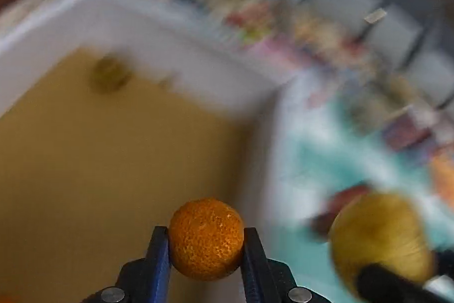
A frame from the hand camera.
[request] I'm curious how wide the brown fruit at [205, 231] is. Tell me briefly.
[reply] 27 mm
[request] what is distance of the brown fruit at [205, 231] to the camera
Tell me briefly.
[reply] Depth: 108 mm.
